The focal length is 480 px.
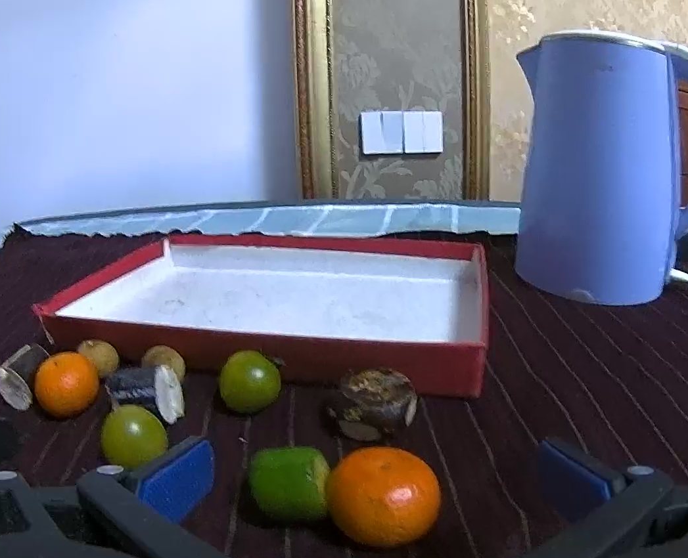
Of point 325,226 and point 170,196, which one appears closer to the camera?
point 325,226

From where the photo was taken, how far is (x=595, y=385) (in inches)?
10.22

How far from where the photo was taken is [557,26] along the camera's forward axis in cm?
100.5

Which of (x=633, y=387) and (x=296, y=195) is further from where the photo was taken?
(x=296, y=195)

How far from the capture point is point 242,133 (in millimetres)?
1065

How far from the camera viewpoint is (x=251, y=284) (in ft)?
1.448

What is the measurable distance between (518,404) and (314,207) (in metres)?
0.519

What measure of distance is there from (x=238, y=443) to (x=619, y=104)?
0.365m

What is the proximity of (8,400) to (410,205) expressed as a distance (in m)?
0.553

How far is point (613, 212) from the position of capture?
355mm

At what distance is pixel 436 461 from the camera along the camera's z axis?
218mm

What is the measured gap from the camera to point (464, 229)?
60.3 cm

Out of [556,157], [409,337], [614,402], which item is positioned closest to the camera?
[614,402]

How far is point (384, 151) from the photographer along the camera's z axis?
1010 millimetres

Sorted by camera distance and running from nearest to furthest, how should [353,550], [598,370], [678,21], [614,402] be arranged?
[353,550]
[614,402]
[598,370]
[678,21]

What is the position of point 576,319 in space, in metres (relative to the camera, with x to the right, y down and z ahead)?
(0.179, 0.029, 0.348)

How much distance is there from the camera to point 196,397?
27.7 centimetres

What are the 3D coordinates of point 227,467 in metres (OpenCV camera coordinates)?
(-0.058, 0.090, 0.221)

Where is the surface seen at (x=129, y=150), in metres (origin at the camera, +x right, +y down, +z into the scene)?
(-0.505, -0.308, 1.055)

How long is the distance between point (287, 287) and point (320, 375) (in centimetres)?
16.3

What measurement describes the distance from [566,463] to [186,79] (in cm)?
112.1

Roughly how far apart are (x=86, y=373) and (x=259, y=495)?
0.510ft

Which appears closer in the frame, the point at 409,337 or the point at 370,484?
the point at 370,484
